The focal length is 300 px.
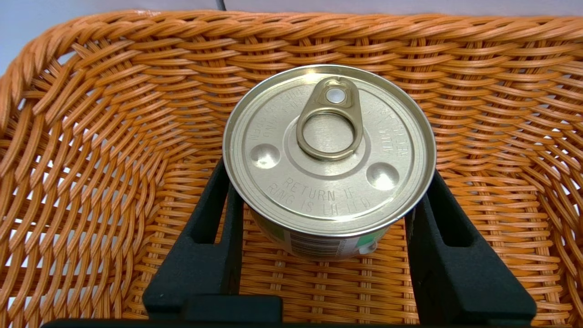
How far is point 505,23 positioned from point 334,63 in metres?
0.08

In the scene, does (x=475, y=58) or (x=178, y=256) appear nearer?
(x=178, y=256)

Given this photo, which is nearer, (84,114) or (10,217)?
(10,217)

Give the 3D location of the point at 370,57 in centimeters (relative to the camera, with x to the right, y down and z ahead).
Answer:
(3.6, -5.1, 13.9)

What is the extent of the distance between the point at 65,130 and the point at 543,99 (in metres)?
0.23

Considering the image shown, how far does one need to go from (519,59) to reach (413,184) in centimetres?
9.7

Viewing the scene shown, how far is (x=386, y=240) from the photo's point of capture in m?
0.17

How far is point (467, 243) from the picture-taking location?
84 mm

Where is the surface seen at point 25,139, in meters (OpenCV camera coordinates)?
(-0.113, -0.011, 0.123)

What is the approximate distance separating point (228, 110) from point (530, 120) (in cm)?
16.2

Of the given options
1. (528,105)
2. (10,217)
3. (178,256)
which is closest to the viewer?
(178,256)

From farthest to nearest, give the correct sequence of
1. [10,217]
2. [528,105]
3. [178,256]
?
1. [528,105]
2. [10,217]
3. [178,256]

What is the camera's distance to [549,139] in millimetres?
158

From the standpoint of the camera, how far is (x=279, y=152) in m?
0.10

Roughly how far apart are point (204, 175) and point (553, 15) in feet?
0.66

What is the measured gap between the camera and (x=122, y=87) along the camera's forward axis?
154 mm

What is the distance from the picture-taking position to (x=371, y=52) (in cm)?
13.7

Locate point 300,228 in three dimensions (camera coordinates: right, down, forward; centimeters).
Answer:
(0.2, 1.8, 8.4)

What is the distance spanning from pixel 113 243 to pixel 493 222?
0.696ft

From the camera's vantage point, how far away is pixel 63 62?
0.14m

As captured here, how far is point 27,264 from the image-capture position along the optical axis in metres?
0.12

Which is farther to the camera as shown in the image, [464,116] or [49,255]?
[464,116]

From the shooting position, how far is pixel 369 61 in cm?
13.9
